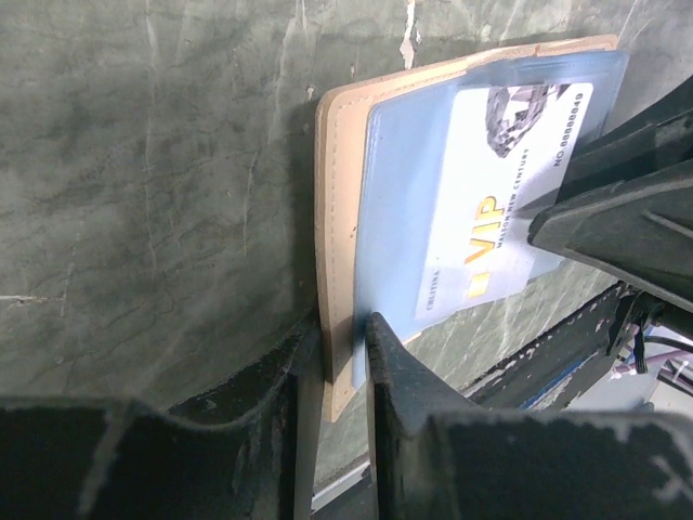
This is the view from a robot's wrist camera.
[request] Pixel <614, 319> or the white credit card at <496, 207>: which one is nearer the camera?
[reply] The white credit card at <496, 207>.
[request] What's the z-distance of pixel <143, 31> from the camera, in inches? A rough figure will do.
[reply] ~3in.
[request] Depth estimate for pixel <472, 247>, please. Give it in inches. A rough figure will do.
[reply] ~7in.
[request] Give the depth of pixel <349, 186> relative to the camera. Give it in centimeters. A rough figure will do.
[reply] ~12cm.
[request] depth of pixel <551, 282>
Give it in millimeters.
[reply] ~266mm.
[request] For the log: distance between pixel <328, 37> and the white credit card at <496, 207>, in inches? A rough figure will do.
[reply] ~3in.
